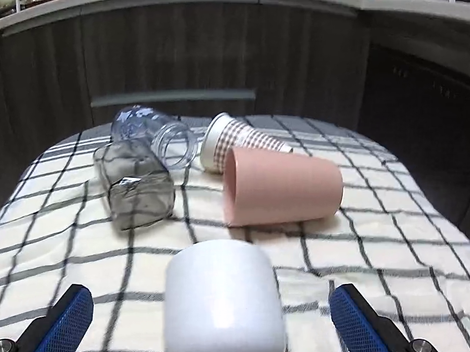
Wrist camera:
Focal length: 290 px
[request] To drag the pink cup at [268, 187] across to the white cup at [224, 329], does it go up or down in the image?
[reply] Down
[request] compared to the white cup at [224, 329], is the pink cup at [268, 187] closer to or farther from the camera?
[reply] Farther
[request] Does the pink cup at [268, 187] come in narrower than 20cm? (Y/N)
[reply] Y
